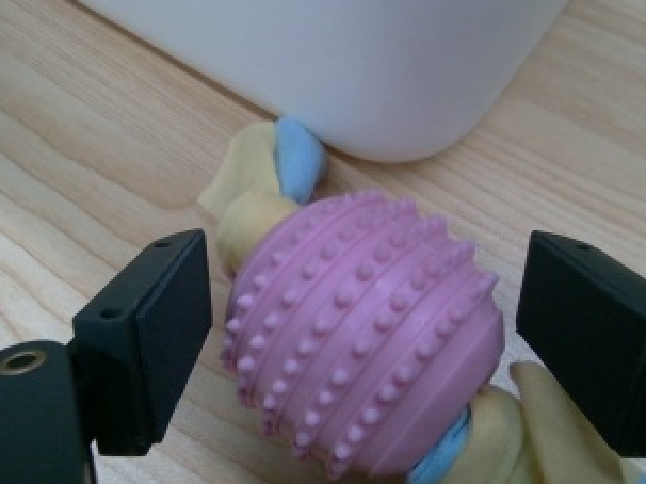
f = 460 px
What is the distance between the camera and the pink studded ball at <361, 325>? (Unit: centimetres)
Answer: 6.7 centimetres
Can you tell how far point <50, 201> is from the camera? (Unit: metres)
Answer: 0.143 metres
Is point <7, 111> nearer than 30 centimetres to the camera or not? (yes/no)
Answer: Yes
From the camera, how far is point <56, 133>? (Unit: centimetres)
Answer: 15.5 centimetres
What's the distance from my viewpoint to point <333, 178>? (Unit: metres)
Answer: 0.149 metres
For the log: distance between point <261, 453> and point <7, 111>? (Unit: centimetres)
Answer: 14.1 centimetres
